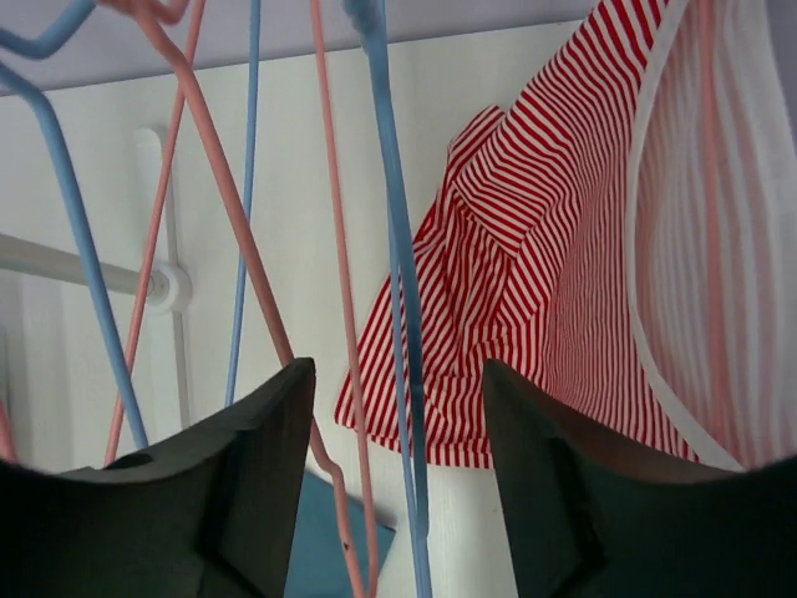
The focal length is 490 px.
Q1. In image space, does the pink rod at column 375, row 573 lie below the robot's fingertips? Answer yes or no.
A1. Yes

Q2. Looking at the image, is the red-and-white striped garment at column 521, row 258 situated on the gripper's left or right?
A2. Right

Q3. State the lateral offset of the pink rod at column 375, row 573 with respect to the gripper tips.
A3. Left by 2.6 cm

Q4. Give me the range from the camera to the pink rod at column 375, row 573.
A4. 47.9 cm

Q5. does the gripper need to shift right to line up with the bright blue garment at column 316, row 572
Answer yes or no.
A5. No

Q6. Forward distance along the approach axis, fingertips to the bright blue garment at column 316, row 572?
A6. 2.6 cm

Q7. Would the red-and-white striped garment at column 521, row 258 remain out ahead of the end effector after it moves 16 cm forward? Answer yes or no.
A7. Yes

